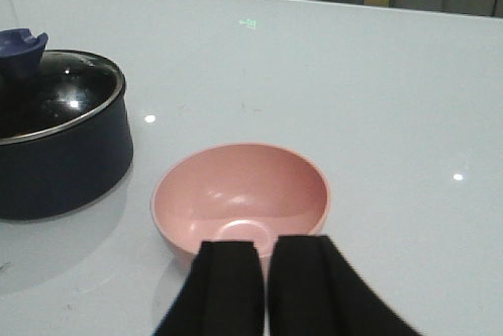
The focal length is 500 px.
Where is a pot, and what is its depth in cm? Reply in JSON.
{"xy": [32, 134], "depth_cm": 39.1}
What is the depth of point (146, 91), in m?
0.64
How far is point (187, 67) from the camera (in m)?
0.70
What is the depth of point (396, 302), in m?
0.36
